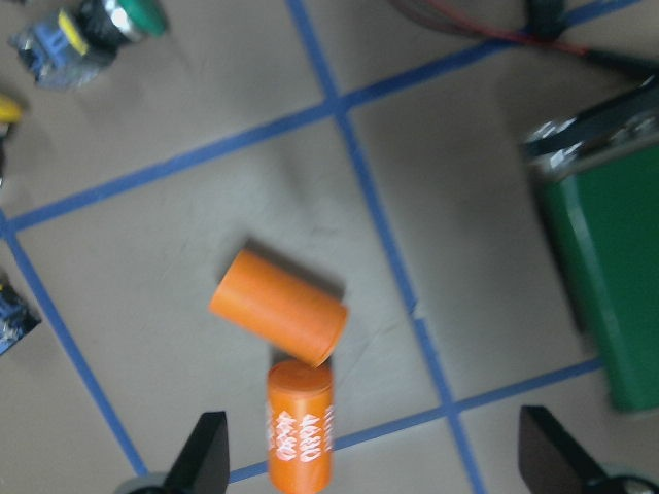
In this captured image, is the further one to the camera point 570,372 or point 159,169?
point 570,372

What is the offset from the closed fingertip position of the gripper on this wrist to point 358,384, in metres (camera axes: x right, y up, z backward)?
(0.007, -0.042, -0.189)

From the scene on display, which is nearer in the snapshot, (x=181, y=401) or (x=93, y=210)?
(x=93, y=210)

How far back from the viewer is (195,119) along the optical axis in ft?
0.99

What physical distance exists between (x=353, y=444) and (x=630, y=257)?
0.758 ft

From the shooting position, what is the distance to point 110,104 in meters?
0.30

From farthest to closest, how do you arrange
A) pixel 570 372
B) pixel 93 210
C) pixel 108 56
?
pixel 570 372, pixel 93 210, pixel 108 56

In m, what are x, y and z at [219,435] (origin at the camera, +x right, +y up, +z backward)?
(-0.032, -0.053, -0.136)

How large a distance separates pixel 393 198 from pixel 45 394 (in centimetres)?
29.8

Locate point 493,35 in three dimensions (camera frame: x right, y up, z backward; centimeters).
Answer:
(9.8, 13.0, -29.1)

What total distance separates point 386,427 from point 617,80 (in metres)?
0.28

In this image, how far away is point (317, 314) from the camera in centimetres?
31.6

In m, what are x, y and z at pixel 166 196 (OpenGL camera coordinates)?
(-0.109, 0.035, -0.315)

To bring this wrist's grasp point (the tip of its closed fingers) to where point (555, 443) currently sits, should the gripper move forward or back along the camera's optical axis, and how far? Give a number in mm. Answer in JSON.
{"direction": "back", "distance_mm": 38}

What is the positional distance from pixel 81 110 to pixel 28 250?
0.11 meters

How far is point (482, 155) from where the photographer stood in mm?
308

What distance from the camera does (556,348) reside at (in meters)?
0.34

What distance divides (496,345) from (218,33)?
0.28 m

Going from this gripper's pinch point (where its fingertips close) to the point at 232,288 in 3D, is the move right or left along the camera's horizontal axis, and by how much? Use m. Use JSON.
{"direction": "left", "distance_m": 0.077}

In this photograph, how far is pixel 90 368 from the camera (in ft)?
1.16

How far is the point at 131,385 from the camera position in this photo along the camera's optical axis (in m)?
0.35

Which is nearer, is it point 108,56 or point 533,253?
point 108,56

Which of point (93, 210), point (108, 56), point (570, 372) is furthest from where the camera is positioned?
point (570, 372)

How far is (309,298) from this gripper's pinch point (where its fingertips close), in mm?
161

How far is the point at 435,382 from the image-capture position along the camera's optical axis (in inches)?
13.74

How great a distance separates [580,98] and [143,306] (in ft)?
1.05

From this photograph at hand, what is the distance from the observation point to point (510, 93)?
29.9cm
